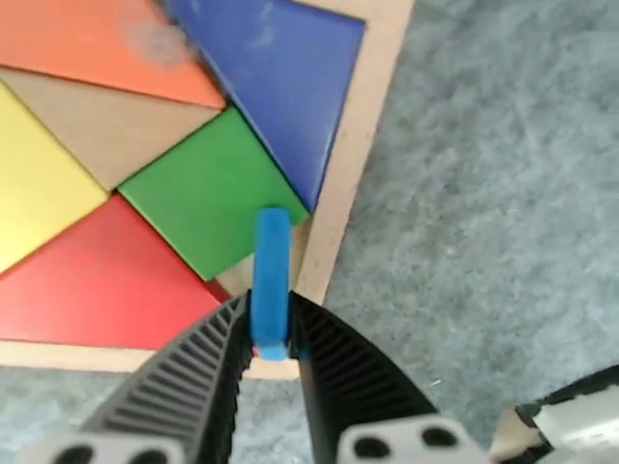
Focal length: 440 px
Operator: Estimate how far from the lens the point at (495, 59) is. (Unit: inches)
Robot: 4.2 inches
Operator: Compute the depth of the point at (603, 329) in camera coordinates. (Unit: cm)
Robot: 19.2 centimeters
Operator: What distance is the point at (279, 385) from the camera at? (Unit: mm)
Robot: 174 millimeters
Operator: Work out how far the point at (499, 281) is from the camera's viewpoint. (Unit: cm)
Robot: 15.8 centimeters
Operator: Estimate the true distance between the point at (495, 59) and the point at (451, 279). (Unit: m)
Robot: 0.074 meters
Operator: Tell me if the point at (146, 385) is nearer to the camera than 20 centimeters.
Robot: Yes
